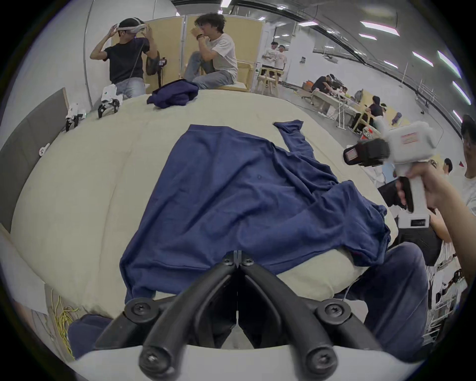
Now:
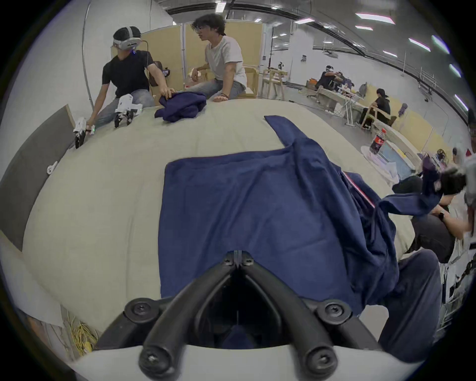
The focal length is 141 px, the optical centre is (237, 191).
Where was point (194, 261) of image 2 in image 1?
[166, 228]
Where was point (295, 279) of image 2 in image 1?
[265, 255]
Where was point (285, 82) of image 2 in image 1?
[282, 82]
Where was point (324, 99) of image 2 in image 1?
[318, 101]
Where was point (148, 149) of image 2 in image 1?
[137, 131]
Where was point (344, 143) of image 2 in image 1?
[329, 139]
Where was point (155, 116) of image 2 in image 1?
[147, 102]
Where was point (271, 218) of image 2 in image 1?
[245, 194]
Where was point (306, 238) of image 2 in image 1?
[279, 216]
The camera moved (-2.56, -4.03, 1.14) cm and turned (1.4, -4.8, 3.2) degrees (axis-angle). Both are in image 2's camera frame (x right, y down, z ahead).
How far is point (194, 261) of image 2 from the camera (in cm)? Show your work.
Match in image 1: (166, 228)
Lens distortion: too large to triangulate
Depth ≈ 20.2 cm
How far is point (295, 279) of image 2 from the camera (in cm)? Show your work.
Match in image 1: (265, 255)
Lens distortion: too large to triangulate
Depth ≈ 18.7 cm
